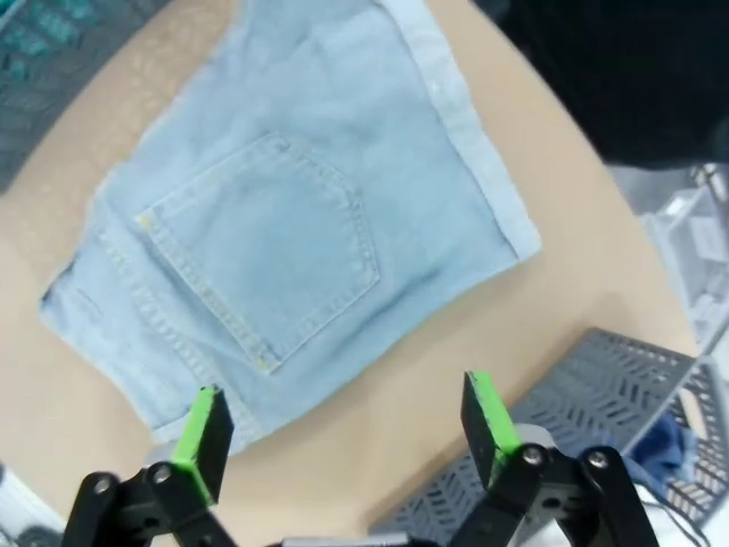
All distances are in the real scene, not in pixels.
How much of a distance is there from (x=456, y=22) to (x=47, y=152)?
328 mm

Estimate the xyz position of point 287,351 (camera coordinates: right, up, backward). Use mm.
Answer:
(-50, -44, -263)

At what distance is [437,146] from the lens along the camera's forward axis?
26.0 cm

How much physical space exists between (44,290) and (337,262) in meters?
0.232

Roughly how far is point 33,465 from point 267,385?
0.270 m

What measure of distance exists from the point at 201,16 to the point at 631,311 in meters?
0.437

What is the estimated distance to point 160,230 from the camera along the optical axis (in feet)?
0.766

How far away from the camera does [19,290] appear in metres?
0.250

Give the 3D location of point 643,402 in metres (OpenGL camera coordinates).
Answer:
(0.177, -0.076, -0.215)

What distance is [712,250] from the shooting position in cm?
130.4

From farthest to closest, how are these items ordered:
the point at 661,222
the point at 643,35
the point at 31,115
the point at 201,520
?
the point at 661,222, the point at 643,35, the point at 31,115, the point at 201,520

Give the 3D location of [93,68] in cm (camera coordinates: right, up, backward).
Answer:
(-19.7, 15.6, -22.7)

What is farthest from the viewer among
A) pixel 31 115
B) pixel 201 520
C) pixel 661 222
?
pixel 661 222

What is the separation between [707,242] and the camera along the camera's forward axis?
1.296m

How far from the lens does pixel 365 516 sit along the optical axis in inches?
12.72

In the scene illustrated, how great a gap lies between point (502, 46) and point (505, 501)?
1.033ft

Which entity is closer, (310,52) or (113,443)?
(310,52)

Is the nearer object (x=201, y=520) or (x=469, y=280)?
(x=201, y=520)

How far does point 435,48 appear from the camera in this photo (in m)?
0.224

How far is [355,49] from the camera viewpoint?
9.06 inches

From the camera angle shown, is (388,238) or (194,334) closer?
(194,334)

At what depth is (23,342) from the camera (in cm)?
25.6

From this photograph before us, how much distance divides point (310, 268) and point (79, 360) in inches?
7.93
